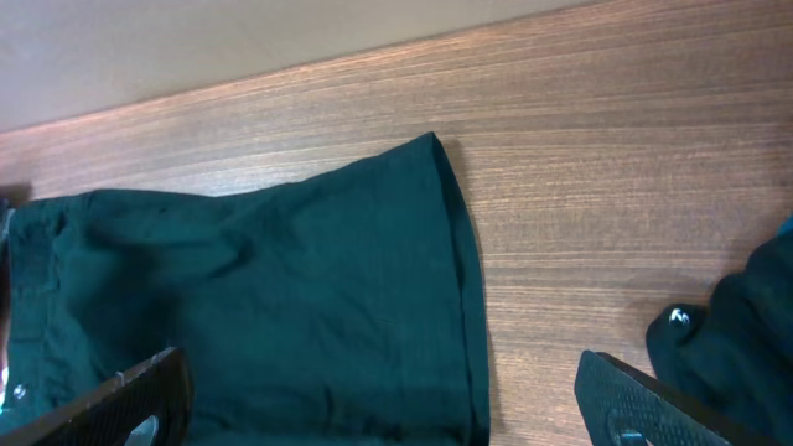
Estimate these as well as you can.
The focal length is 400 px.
[request] How much more forward travel do the fingers need to be level with the cloth at x=306, y=280, in cm?
[reply] ~23.0 cm.
[request] How far in the gripper's pointing direction does the black fabric at x=722, y=353 lie beyond the fingertips, in cm?
[reply] ~10.6 cm.
[request] Is the black fabric at x=722, y=353 located at the right of the gripper, in this picture? Reply YES or NO.
[reply] YES.
[request] Does aligning the hand with the cloth at x=306, y=280 involve moving right? Reply YES or NO.
[reply] NO.
